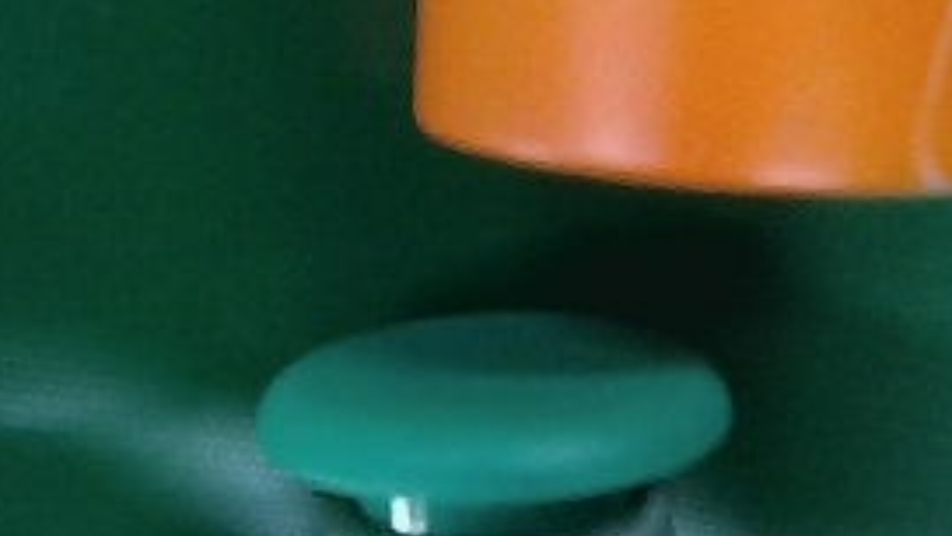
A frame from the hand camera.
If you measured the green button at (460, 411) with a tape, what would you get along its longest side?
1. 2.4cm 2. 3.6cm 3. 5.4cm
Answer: 2
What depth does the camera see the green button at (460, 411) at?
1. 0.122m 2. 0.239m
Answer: 1
